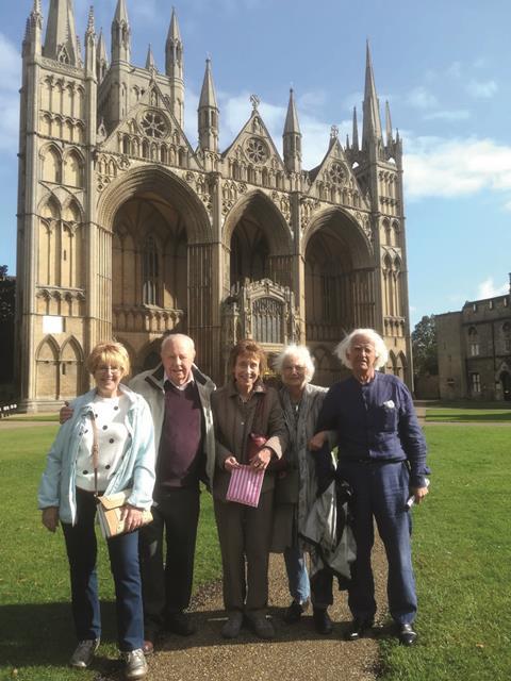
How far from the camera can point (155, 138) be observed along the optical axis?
3203cm

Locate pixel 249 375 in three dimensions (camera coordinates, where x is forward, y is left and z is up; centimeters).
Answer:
(410, 4, -26)

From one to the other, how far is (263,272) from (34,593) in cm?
3569

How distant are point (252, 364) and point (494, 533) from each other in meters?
3.69

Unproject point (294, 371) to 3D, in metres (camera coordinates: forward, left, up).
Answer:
(4.32, -0.31, -0.25)

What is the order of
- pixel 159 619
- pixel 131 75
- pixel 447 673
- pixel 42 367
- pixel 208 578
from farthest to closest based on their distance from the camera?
pixel 131 75
pixel 42 367
pixel 208 578
pixel 159 619
pixel 447 673

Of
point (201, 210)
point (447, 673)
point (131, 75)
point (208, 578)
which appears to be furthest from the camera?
point (131, 75)

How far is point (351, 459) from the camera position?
4.00 meters

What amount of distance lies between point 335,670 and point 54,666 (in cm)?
176

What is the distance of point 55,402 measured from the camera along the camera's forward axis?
2775 centimetres

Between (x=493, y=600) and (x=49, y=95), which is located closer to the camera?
(x=493, y=600)

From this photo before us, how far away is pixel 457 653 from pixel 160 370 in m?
2.77

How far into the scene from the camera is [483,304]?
46.7m

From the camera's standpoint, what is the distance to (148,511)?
3.44 metres

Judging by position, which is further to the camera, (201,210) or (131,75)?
(131,75)

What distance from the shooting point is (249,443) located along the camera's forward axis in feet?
13.4

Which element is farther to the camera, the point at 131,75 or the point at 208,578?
the point at 131,75

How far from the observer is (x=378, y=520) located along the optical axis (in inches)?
154

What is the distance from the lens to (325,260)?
137ft

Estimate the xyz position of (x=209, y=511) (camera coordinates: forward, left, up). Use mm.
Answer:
(7355, 633, -2336)

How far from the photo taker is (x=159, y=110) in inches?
1280

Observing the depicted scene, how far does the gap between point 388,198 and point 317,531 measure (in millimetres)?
39947

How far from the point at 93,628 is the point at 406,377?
3851cm
